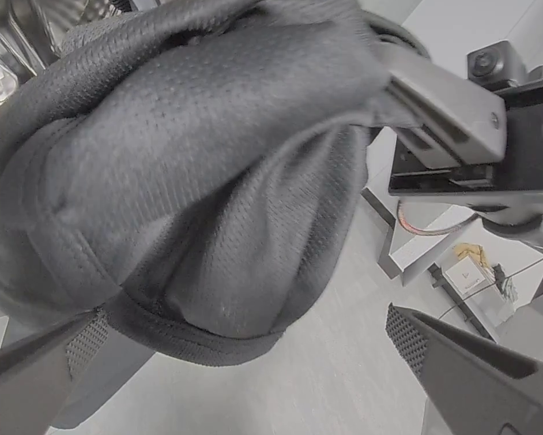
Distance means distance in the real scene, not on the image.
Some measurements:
**Give me the direct distance from the spot at 149,126 to the spot at 495,200.**
14.8 centimeters

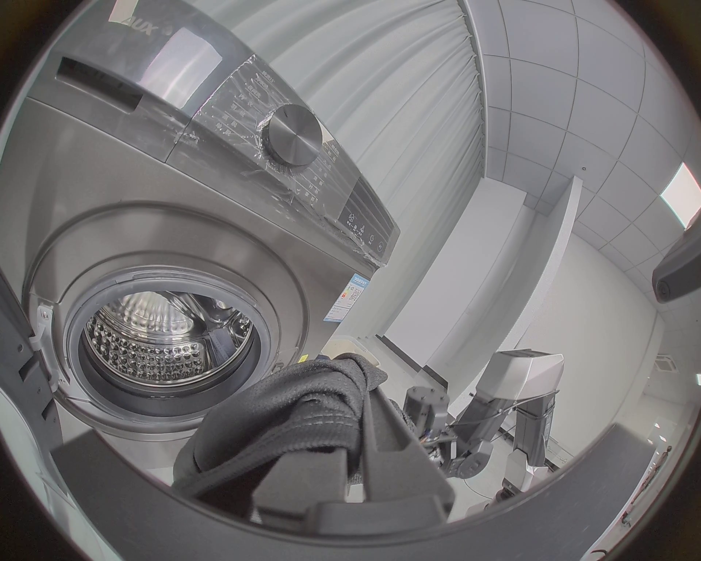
**Give me the direct distance from the spot at 356,271 to the spot at 187,235.**
27.1 centimeters

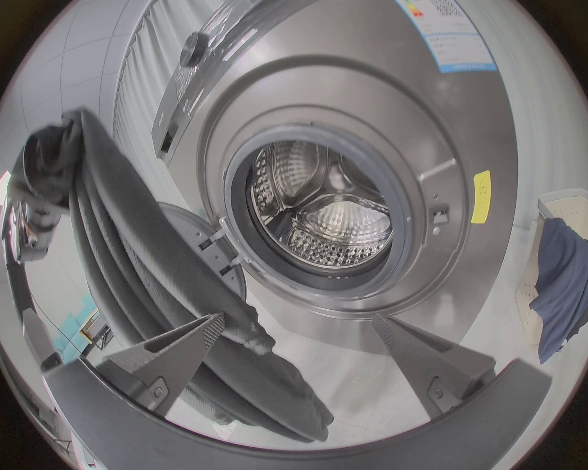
**Give me the direct distance from the spot at 331,354 to the spot at 309,167.**
62.9 centimeters

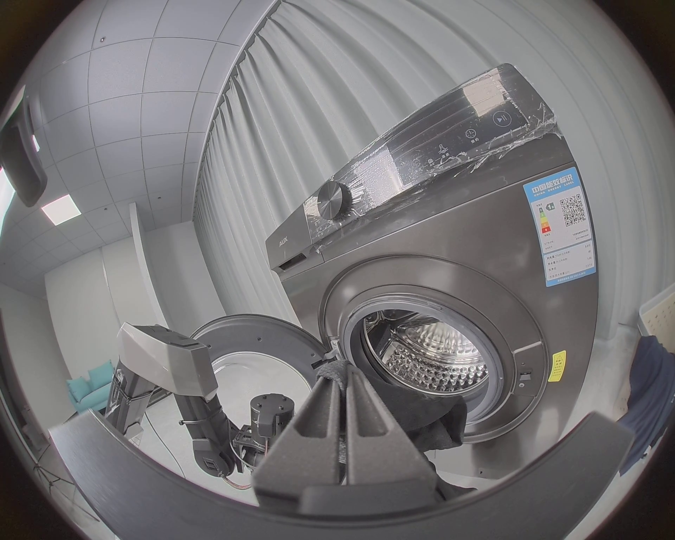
**Give me the direct distance from the spot at 256,151 to the spot at 250,175.**
21.2 centimeters

